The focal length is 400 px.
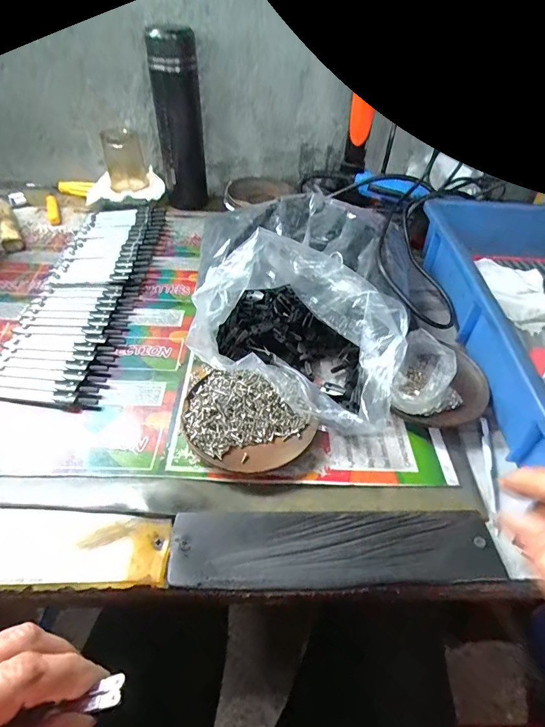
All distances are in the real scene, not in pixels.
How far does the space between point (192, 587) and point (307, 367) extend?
0.22 metres

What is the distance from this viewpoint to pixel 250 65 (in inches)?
22.15

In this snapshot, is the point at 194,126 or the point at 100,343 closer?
the point at 100,343

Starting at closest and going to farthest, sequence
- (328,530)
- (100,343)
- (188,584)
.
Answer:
(188,584) < (328,530) < (100,343)

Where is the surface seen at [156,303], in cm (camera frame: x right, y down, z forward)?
(-13.8, -7.1, 47.8)

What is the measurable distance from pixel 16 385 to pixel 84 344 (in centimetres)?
7.1

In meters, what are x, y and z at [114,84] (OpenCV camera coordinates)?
(-0.223, -0.395, 0.567)

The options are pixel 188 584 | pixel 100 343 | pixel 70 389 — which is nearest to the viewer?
pixel 188 584

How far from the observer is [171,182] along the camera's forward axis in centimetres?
61.4

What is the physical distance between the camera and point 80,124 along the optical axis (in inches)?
23.71

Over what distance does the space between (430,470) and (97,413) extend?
0.29 meters

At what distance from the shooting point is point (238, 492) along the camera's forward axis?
0.31m

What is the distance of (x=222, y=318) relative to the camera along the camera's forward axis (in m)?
0.39

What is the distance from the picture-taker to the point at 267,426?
1.124 feet

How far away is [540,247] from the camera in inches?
23.01

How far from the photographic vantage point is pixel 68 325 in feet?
1.39

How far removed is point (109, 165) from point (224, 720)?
0.94 m

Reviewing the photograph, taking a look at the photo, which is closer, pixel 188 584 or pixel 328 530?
pixel 188 584

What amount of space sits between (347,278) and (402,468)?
0.18m

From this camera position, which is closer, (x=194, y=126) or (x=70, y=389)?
(x=70, y=389)

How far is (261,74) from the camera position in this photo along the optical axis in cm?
57.1

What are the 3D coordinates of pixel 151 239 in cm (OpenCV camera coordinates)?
(-16.6, -16.9, 54.6)

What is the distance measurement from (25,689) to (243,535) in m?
0.14
